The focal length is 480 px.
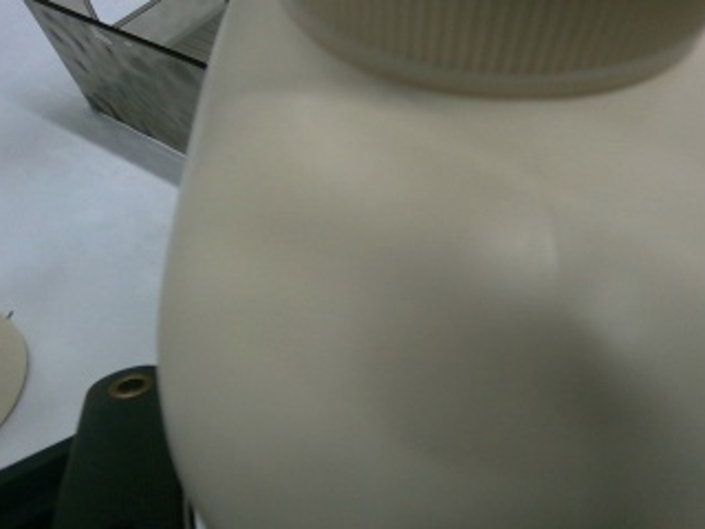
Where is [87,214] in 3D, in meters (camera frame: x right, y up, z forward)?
(-0.143, 0.027, 0.263)

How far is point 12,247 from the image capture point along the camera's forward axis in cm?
25.3

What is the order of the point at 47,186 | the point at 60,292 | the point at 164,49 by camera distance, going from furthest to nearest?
the point at 47,186 > the point at 60,292 > the point at 164,49

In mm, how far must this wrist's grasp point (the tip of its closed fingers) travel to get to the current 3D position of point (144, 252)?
181

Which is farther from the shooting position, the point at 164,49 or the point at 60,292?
the point at 60,292

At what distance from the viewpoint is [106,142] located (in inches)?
11.54

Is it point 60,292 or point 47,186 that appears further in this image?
point 47,186

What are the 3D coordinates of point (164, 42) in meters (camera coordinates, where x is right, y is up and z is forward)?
(-0.110, 0.130, 0.283)

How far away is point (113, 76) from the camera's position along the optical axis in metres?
0.258

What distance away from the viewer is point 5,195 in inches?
10.74

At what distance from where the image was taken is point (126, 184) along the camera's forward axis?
0.274 metres

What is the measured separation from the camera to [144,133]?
0.292 meters

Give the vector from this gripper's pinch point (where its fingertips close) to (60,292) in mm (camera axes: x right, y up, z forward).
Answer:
(-155, -7, 125)

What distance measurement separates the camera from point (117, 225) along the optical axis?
258mm

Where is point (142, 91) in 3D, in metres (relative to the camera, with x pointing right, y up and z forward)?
(-0.110, 0.090, 0.253)

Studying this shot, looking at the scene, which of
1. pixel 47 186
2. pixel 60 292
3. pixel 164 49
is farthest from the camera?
pixel 47 186

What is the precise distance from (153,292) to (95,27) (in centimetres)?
12.8

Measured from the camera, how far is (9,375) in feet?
0.662

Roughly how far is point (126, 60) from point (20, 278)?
12.0 cm

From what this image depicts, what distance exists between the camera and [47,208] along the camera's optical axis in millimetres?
267

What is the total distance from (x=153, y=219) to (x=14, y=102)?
0.151 meters

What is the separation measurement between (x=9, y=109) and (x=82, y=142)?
0.065 metres

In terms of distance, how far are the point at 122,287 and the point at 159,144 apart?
0.323 ft

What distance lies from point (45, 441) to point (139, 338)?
0.175 feet
